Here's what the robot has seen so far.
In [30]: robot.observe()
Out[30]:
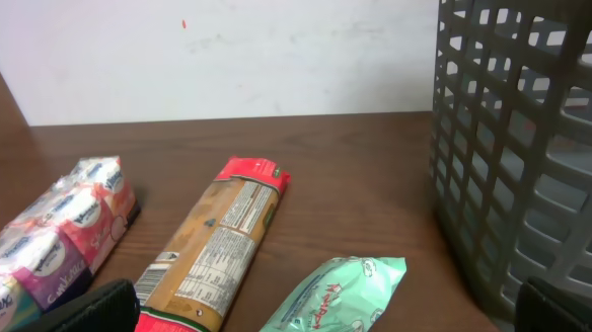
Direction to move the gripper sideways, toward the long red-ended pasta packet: left.
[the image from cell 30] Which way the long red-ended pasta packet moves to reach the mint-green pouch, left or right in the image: right.
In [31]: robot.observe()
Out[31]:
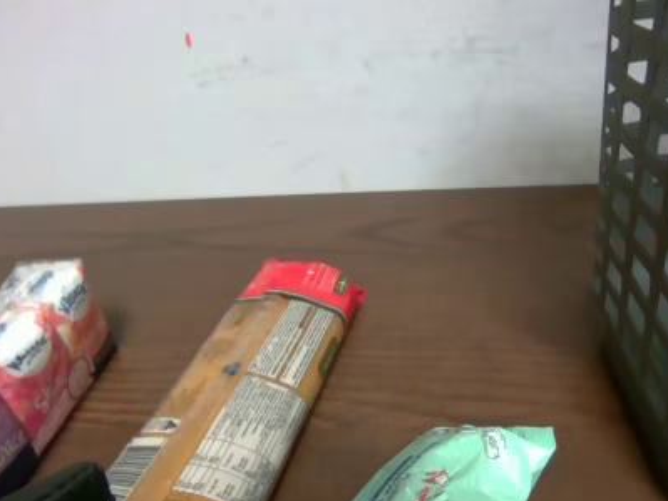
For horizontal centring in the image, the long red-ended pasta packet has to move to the right.
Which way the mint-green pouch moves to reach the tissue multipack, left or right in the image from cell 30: left.
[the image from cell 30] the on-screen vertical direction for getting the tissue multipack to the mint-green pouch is down
